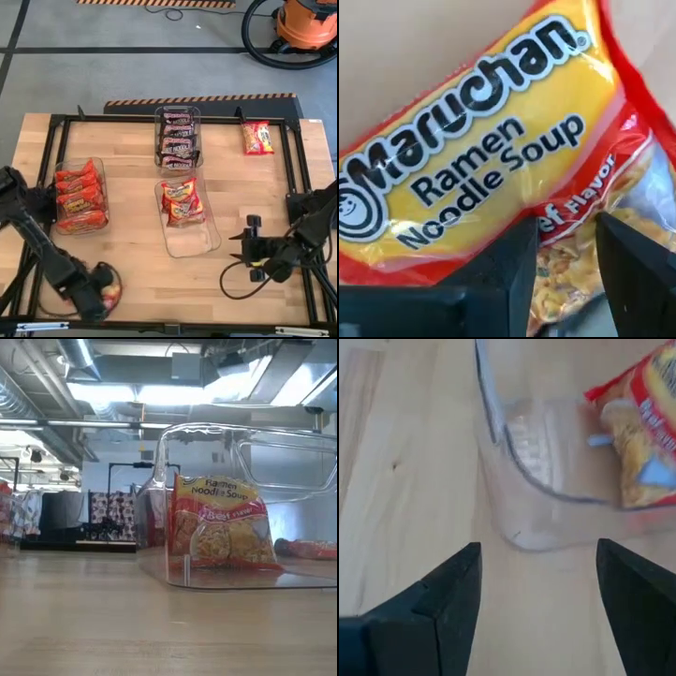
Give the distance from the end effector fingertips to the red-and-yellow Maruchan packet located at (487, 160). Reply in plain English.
My estimate: 3.7 cm.
